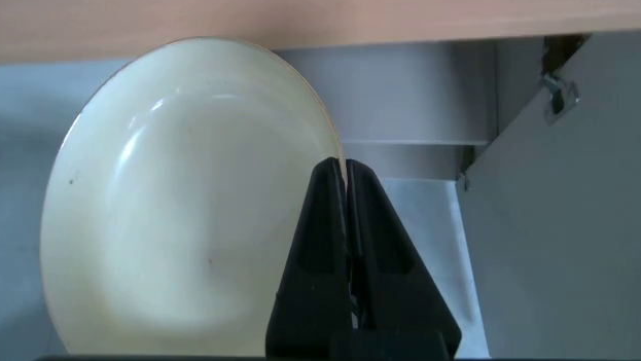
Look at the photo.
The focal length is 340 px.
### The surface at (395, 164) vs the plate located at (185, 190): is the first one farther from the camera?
Yes.

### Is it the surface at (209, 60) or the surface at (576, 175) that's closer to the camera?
The surface at (209, 60).

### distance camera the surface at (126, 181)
Around 16.7 cm.

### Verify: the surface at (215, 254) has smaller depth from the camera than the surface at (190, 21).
Yes.

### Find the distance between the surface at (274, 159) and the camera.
Around 16.0 cm.

